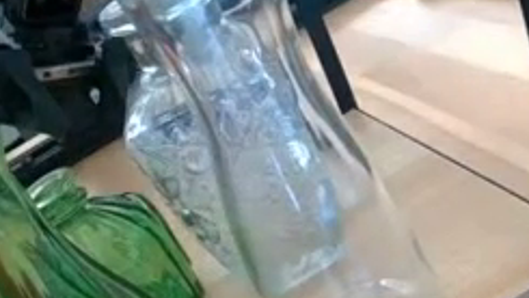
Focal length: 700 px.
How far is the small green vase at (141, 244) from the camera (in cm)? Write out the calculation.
True size ≈ 8.1 cm
Opposite edges: (46, 178), (202, 287)
Apparent size = √((202 − 46)² + (287 − 178)²) = 190 px
Depth = focal length × true size / apparent size = 700 × 8.1 / 190 = 29.8 cm
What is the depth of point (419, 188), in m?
0.299
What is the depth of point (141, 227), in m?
0.288
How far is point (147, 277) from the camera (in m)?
0.283
